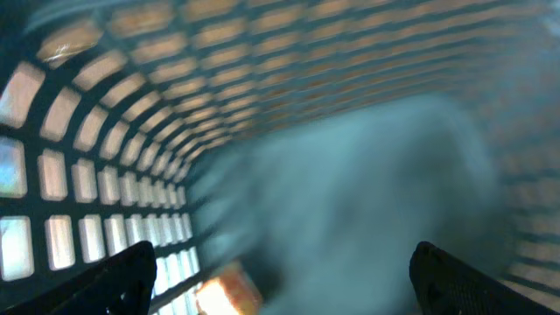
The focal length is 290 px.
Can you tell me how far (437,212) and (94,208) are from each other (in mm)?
333

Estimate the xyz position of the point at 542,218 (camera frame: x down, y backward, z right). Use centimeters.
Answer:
(6.3, -29.1, 27.0)

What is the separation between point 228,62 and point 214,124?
0.093 m

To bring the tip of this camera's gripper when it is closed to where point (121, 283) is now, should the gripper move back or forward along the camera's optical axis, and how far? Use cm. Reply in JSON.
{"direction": "back", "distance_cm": 1.8}

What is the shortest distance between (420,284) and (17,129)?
0.592 ft

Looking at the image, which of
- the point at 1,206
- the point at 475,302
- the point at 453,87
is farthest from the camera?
the point at 453,87

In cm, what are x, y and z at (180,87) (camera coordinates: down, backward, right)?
(-5.3, -21.2, -7.6)

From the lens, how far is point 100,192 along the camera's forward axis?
0.180 meters

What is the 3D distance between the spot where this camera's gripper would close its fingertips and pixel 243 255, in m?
0.230

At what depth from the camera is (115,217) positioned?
191 mm

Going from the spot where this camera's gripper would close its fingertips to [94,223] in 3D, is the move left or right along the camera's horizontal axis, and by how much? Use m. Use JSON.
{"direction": "left", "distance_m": 0.113}

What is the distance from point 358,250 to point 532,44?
0.255 m

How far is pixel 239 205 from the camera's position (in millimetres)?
323

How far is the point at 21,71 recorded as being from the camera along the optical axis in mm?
133

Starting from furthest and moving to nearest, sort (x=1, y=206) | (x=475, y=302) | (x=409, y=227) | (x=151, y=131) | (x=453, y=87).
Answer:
(x=453, y=87) → (x=409, y=227) → (x=151, y=131) → (x=1, y=206) → (x=475, y=302)

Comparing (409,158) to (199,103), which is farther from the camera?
(409,158)

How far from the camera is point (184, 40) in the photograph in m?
0.174

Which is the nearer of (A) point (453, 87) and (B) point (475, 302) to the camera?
(B) point (475, 302)

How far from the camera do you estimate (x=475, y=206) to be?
1.077 ft

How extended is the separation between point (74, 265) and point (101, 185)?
51mm

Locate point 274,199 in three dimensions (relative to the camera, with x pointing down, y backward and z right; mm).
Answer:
(48, -325, -9)

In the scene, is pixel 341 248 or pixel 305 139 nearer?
pixel 341 248

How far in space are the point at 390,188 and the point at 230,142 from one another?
19.5 cm

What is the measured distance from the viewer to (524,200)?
12.12 inches

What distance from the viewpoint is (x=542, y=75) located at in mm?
255

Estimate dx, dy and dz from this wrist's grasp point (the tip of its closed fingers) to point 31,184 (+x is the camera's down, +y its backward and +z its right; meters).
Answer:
(-0.021, -0.041, -0.121)

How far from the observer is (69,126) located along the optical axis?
0.537 feet
